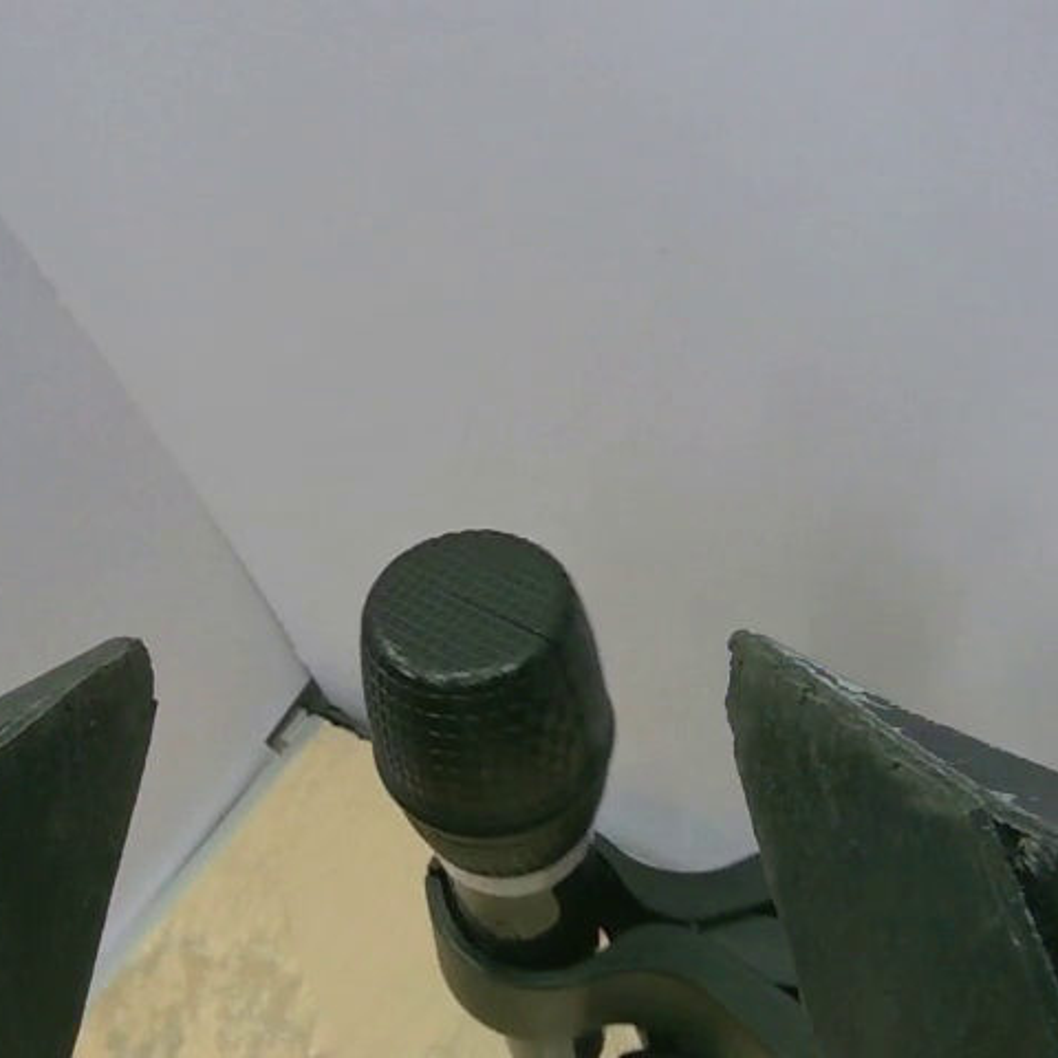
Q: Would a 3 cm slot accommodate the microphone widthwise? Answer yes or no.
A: No
